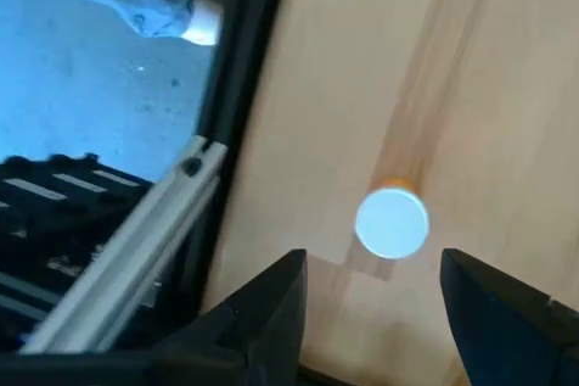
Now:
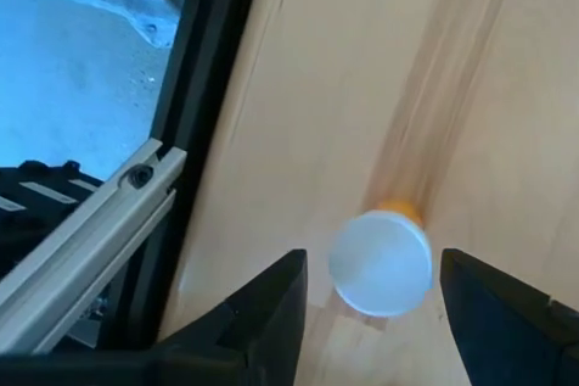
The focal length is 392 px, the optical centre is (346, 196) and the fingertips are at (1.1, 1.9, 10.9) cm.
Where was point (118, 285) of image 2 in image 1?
[171, 261]
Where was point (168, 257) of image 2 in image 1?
[211, 235]
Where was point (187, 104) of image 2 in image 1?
[226, 104]
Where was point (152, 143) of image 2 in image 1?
[198, 138]
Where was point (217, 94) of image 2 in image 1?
[249, 97]
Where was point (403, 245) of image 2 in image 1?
[407, 210]
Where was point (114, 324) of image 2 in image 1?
[169, 291]
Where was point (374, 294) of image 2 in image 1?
[389, 244]
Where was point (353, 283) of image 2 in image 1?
[370, 237]
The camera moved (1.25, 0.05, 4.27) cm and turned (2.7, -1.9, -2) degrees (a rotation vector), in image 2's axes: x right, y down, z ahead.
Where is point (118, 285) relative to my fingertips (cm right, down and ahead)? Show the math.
Same point in image 1: (171, 261)
Lens distortion: small
Corrected for the turn = (171, 261) rotated by (-2.7, 1.9, 2) degrees = (182, 273)
Disparity in x = 182 - 118 = 64 px
Pixels from centre = 182 - 346 = -164 px
Depth = (focal length · move right - pixels from centre · move ahead) / disparity = (392 · 1.25 - (-164) · 4.27) / 64 = (490 - (-700.28)) / 64 = 1190.28 / 64 = 18.6 cm
Right of the camera ≈ -11.0 cm
Down from the camera ≈ 4.3 cm
From the fingertips = (right, down, depth) - fingertips = (-11.0, 4.3, 18.6) - (1.1, 1.9, 10.9) = (-12.1, 2.4, 7.7) cm
Would closing now pinch that exact spot? no
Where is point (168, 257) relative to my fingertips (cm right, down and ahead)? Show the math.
Same point in image 1: (211, 235)
Lens distortion: small
Corrected for the turn = (211, 235) rotated by (-2.7, 1.9, 2) degrees = (223, 249)
Disparity in x = 223 - 168 = 55 px
Pixels from centre = 223 - 346 = -123 px
Depth = (focal length · move right - pixels from centre · move ahead) / disparity = (392 · 1.25 - (-123) · 4.27) / 55 = (490 - (-525.21)) / 55 = 1015.21 / 55 = 18.5 cm
Right of the camera = (x - centre x) · depth / focal length = (168 - 346) · 18.5 / 392 = -8.4 cm
Down from the camera = (y - centre y) · depth / focal length = (257 - 196) · 18.5 / 392 = 2.9 cm
From the fingertips = (right, down, depth) - fingertips = (-8.4, 2.9, 18.5) - (1.1, 1.9, 10.9) = (-9.5, 1.0, 7.6) cm
Would closing now pinch that exact spot? no
